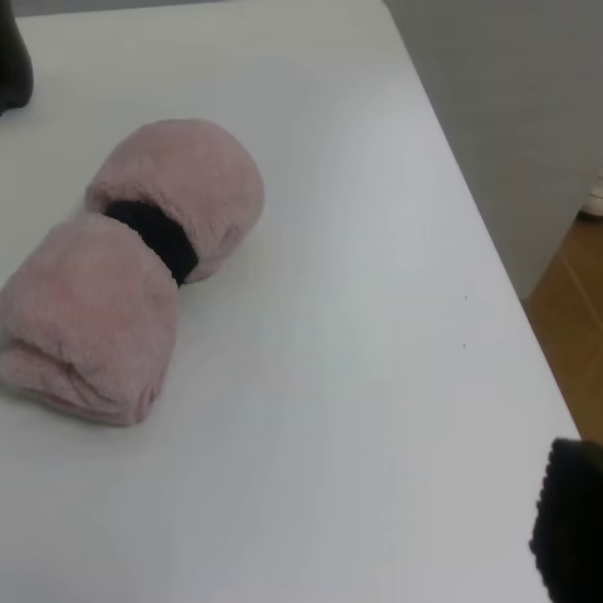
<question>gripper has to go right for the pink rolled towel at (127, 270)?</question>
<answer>no</answer>
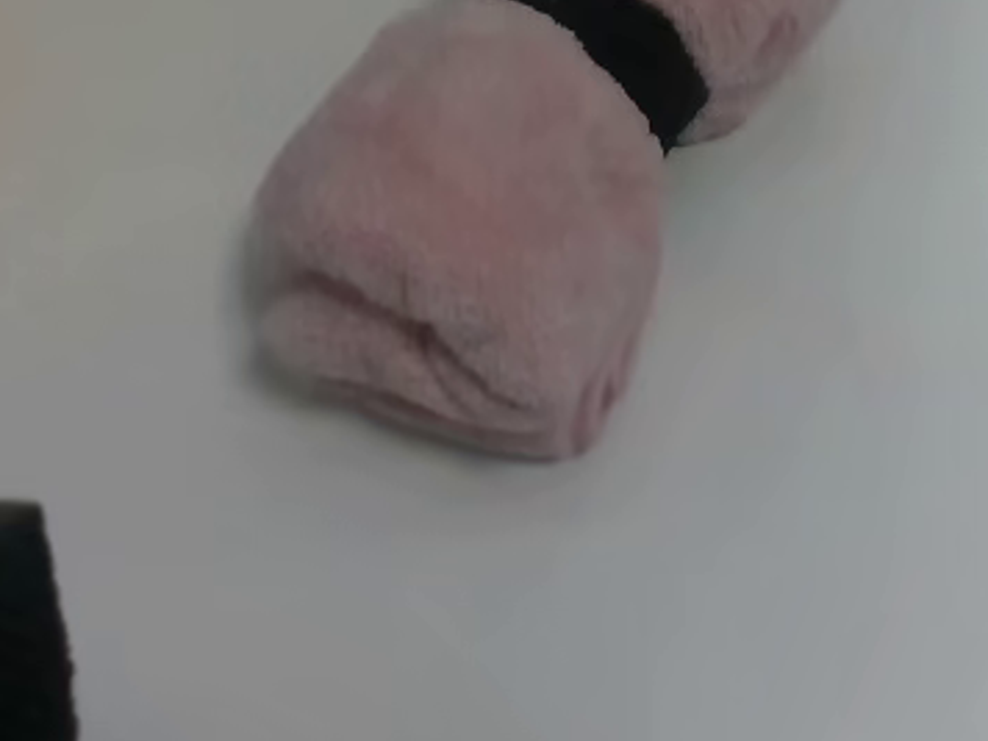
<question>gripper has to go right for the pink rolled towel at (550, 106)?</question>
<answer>no</answer>
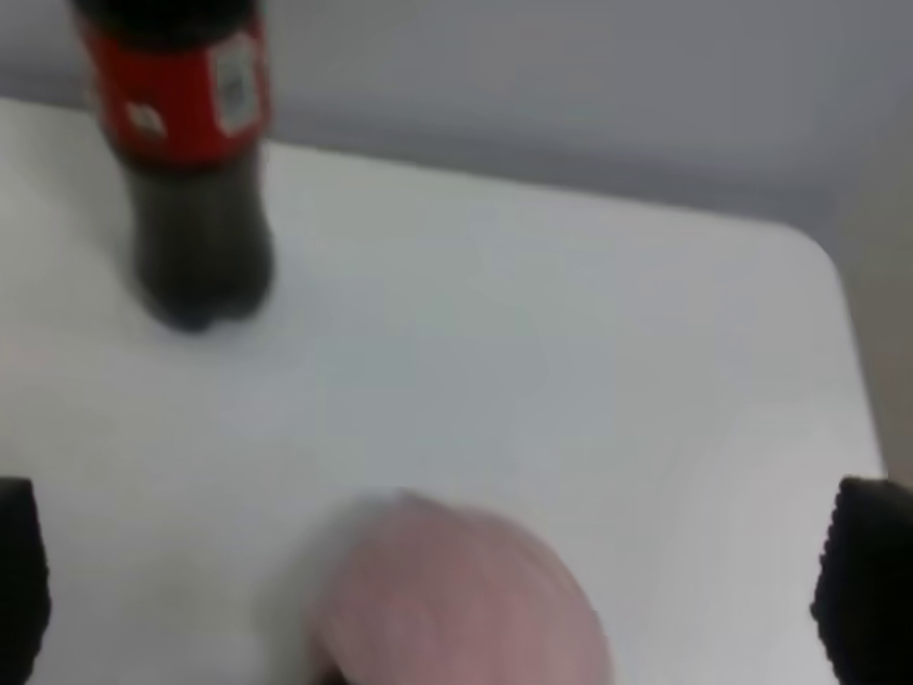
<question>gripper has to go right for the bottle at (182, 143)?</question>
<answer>no</answer>
